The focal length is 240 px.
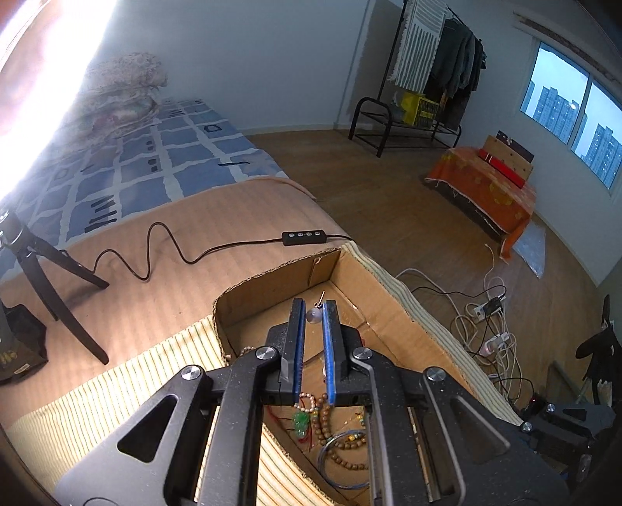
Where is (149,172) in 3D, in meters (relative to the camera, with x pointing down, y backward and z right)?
(-0.181, -0.473, -0.401)

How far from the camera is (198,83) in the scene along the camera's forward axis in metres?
1.034

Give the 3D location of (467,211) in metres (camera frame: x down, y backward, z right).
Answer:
(-0.217, -1.282, 0.988)

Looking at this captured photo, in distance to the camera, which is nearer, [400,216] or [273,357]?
[273,357]

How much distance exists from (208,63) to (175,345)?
4.732 ft

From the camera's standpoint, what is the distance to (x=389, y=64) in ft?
3.933

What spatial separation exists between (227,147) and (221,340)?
0.590m

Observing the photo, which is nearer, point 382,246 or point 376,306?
point 376,306

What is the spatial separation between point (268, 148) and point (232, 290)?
1.338 meters

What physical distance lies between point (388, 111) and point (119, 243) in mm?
1608

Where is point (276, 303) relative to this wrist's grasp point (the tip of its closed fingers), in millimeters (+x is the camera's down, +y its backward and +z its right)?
(33, -146, -41)

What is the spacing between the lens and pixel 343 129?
190.2 cm

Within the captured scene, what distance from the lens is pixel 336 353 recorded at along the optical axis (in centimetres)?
8.1

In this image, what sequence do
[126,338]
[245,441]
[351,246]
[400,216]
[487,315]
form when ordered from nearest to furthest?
[245,441] < [126,338] < [351,246] < [487,315] < [400,216]

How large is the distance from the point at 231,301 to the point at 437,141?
3.137 metres

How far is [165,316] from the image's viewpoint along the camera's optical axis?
0.803 feet

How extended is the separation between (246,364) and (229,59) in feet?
5.081

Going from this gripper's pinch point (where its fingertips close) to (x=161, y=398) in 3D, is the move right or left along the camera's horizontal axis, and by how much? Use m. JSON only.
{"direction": "left", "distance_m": 0.047}

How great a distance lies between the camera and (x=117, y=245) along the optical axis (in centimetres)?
29.6

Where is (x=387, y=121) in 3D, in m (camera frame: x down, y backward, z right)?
(-0.886, -1.492, 0.543)

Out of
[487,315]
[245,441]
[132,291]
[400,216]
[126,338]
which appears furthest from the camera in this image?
[400,216]

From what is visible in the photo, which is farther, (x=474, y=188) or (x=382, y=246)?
(x=474, y=188)

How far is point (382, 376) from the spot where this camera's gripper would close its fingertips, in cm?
6.8

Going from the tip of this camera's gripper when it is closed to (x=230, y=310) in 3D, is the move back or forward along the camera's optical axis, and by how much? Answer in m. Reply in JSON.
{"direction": "forward", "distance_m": 0.103}

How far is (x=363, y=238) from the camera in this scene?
3.041 feet

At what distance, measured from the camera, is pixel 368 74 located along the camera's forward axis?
1609mm

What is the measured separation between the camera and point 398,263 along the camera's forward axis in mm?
857
